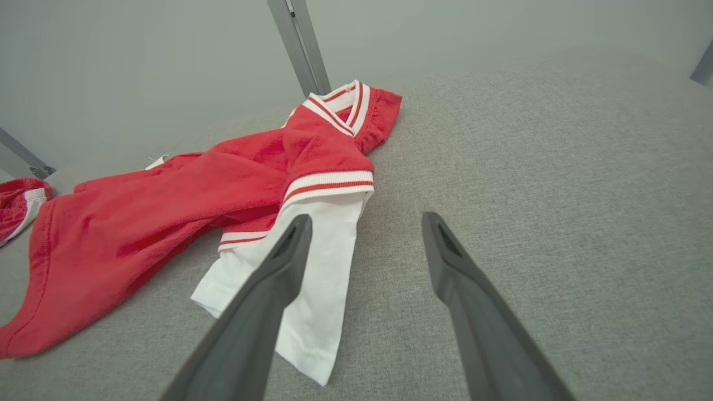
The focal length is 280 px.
For this image, is the camera closer to the spot at (550, 18) or not, when compared with the spot at (436, 230)?
A. Yes
B. No
B
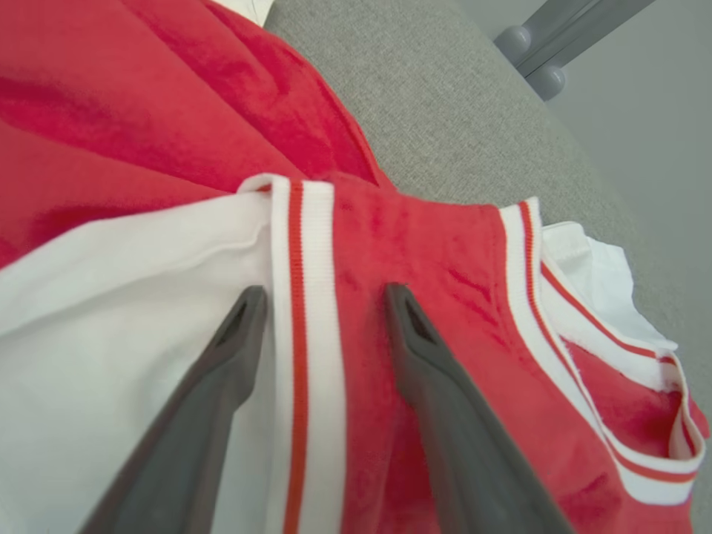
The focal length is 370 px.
For this image, is the camera closer to the spot at (240, 327) or not, when compared with the spot at (710, 67)?
A. No
B. Yes
B
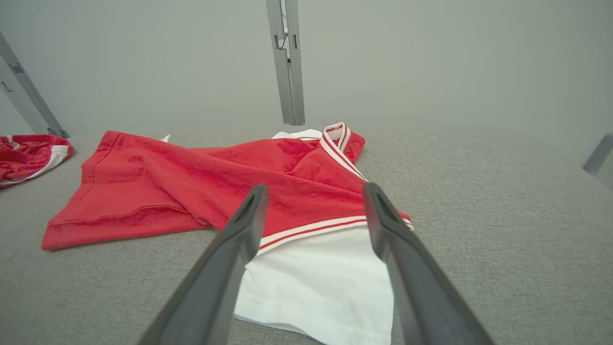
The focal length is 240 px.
For this image, is the camera closer to the spot at (310, 107) or not, when compared with the spot at (303, 288)?
A. Yes
B. No
B
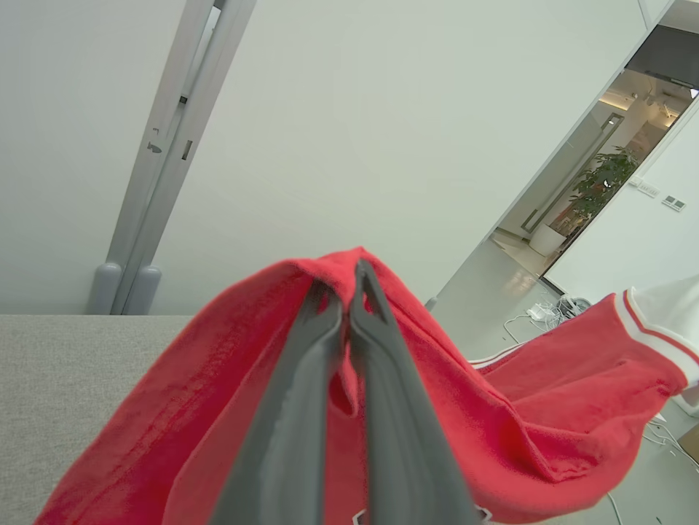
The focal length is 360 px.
For this image, is the camera closer to the spot at (430, 227) or not, when compared with the spot at (378, 68)?
A. No
B. Yes
A
